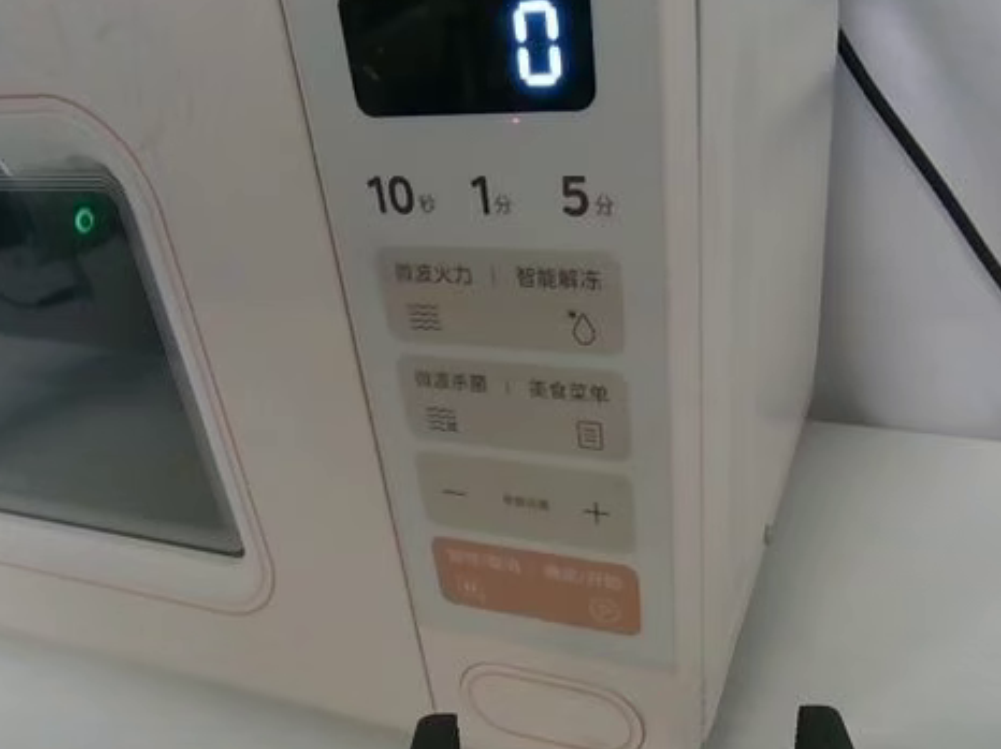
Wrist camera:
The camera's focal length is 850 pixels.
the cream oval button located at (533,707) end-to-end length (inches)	2.2
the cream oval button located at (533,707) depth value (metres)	0.252
